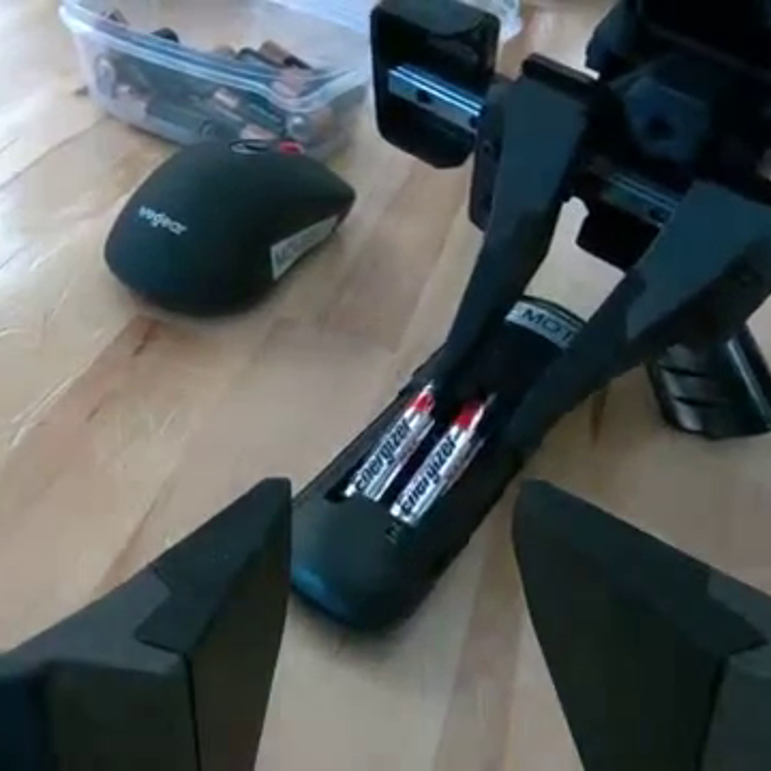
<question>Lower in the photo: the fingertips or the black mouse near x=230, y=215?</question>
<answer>The fingertips are lower in the photo.</answer>
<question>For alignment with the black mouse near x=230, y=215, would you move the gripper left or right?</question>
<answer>Left, judging by the image.</answer>
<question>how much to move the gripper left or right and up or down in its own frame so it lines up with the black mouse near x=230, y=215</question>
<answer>Move the gripper 4.7 cm to the left and 3.1 cm up.</answer>
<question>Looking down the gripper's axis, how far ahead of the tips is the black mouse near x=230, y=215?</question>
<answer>14.5 cm.</answer>
